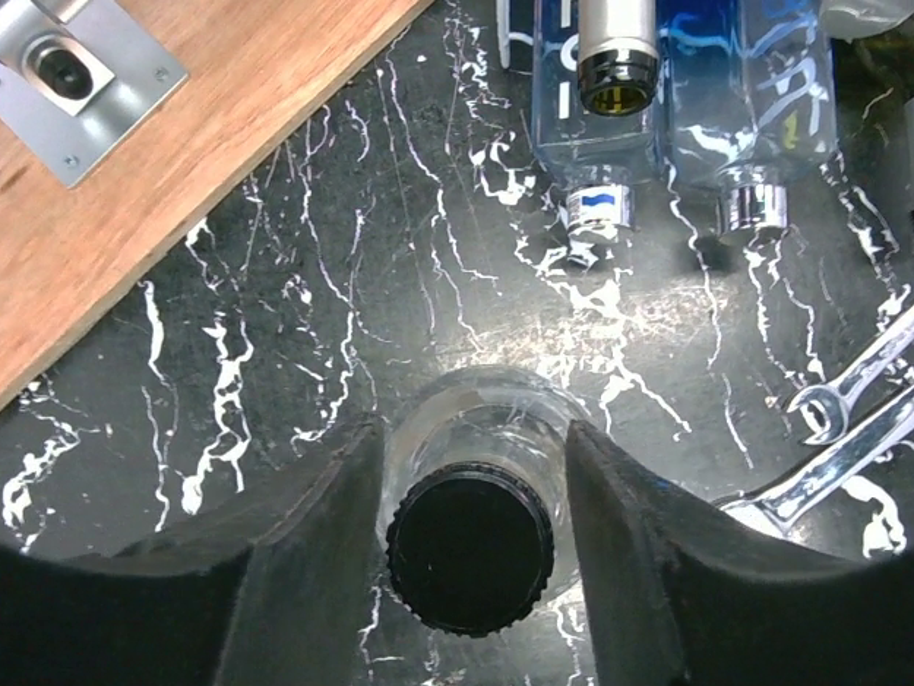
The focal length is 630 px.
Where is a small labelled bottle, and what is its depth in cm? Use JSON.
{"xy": [598, 154], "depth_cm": 30.4}
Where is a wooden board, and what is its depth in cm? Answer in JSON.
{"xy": [12, 255], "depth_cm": 37.0}
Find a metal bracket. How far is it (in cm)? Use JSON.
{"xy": [76, 76], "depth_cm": 33.7}
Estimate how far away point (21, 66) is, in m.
0.328
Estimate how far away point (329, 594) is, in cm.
10.0
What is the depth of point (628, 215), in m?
0.309
